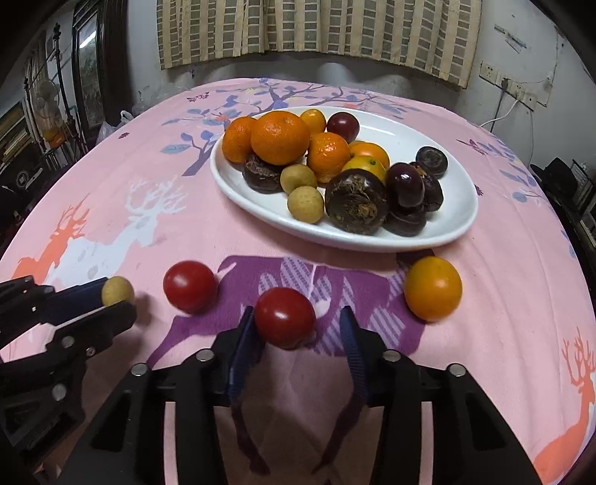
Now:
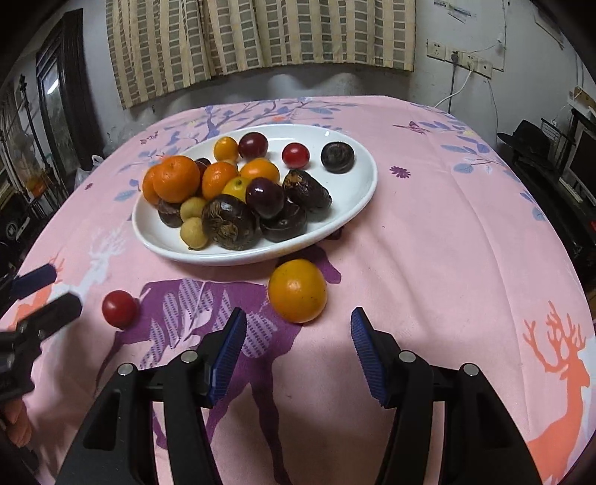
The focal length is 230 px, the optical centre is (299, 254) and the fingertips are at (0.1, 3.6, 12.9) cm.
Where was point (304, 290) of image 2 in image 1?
[449, 290]
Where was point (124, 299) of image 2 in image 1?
[201, 274]
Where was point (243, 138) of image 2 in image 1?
[333, 116]
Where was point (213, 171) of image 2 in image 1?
[325, 141]
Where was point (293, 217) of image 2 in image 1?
[421, 212]
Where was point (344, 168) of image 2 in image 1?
[438, 174]
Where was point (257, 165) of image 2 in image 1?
[368, 147]
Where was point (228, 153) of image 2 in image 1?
[316, 127]
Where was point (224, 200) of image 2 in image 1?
[366, 177]
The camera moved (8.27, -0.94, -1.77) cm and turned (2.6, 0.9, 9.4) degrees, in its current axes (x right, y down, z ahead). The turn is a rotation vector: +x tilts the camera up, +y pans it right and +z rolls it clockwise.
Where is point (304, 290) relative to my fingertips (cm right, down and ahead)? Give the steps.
Match in image 1: (449, 290)
Lens distortion: too large to triangulate
Depth by eye: about 12.4 cm
Right of the camera = (x - centre x) * depth / focal length = (304 - 299) * 12.4 / 230 = 0.3 cm
Down from the camera = (y - centre y) * depth / focal length = (290 - 254) * 12.4 / 230 = 1.9 cm
Offset = (right, down, depth) - fingertips = (0.3, 1.9, 12.4) - (0.1, 3.6, 12.9) = (0.2, -1.7, -0.5) cm
Is that point where the fingertips would close? maybe
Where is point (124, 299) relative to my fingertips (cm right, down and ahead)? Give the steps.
Match in image 1: (201, 274)
Lens distortion: too large to triangulate
Depth by eye: about 13.6 cm
Right of the camera: about -13.4 cm
Down from the camera: about 3.5 cm
Offset = (right, down, depth) - fingertips = (-13.4, 3.5, 13.6) - (0.1, 3.6, 12.9) = (-13.5, -0.1, 0.7) cm
Is that point where the fingertips would close? no
